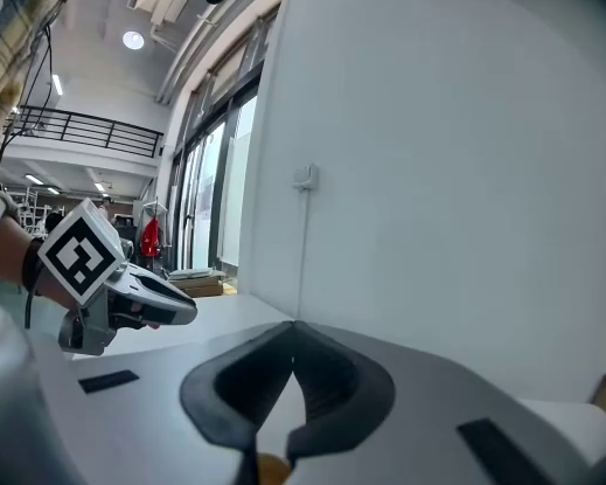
### How far away from the viewer does pixel column 300, row 240 sit? Roughly is fine.
About 63 centimetres

### How far away from the viewer does pixel column 395, row 115 sit? Roughly is fine.
About 42 centimetres

### How far away from the viewer does pixel column 326, row 124 sit? Roughly is fine.
About 57 centimetres

